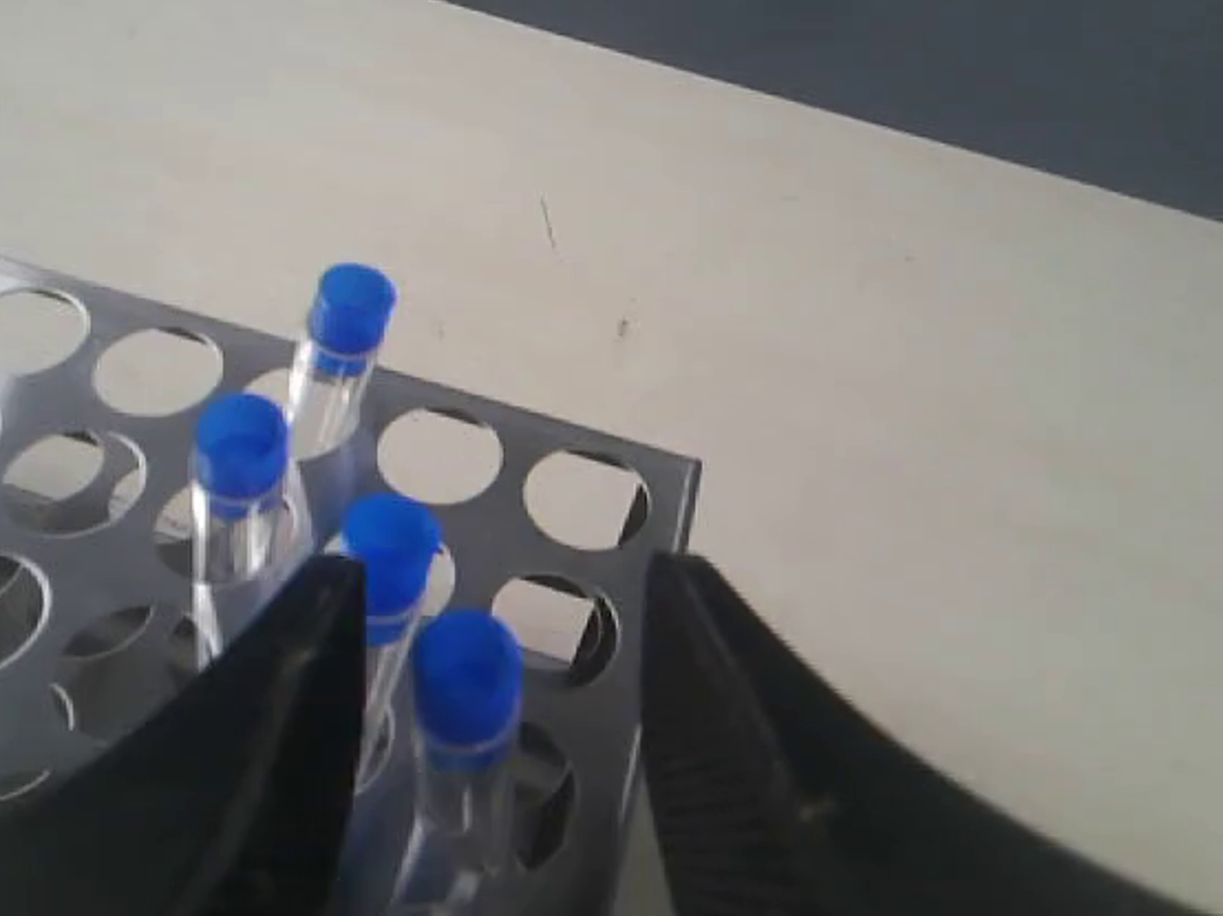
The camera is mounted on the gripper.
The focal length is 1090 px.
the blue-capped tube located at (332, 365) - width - 12 millimetres
